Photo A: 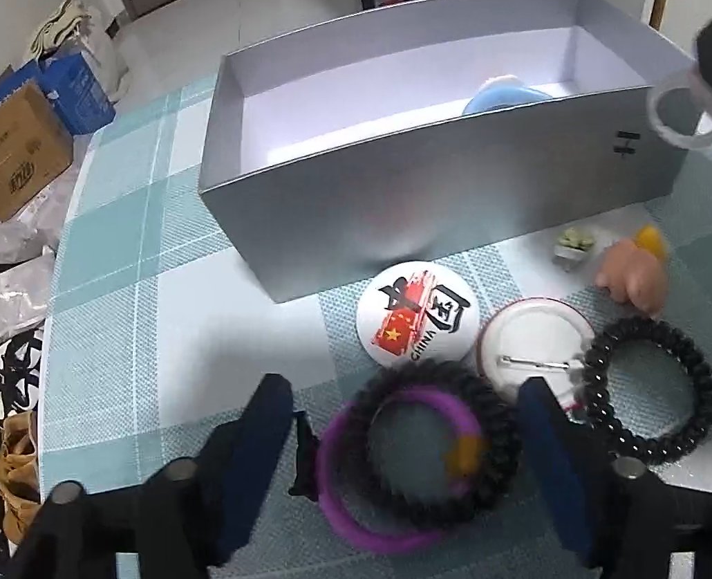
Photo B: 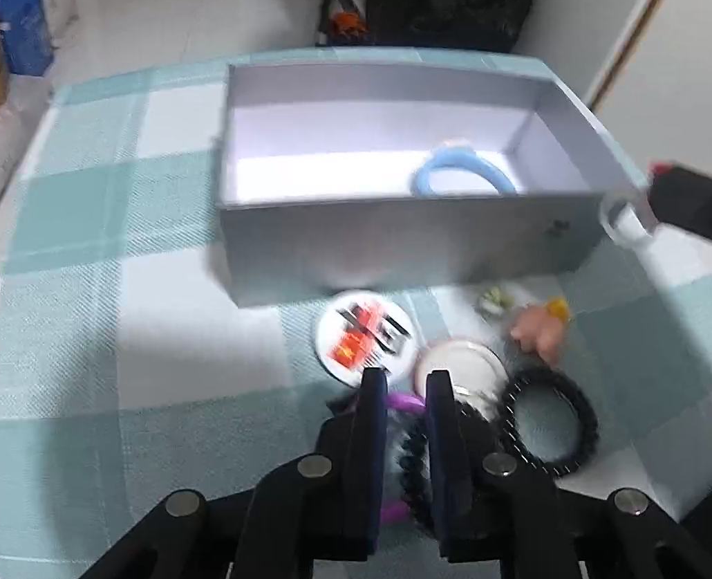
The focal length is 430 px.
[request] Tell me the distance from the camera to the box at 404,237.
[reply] 15.9 cm
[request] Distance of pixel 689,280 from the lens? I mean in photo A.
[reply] 13.0 cm
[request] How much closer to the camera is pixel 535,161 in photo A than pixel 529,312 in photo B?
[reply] 5.6 cm
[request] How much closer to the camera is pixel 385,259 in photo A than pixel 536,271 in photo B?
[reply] 5.0 cm
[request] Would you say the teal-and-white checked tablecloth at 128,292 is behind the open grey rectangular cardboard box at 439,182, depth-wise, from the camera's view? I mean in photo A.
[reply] yes
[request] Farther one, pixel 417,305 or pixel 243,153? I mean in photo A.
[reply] pixel 243,153
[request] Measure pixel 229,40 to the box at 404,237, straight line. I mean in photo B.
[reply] 123.9 cm
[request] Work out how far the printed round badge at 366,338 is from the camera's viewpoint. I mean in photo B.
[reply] 17.4 cm
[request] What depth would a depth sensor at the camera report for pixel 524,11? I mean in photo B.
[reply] 42.6 cm
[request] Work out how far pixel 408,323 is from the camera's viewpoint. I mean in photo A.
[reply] 14.2 cm
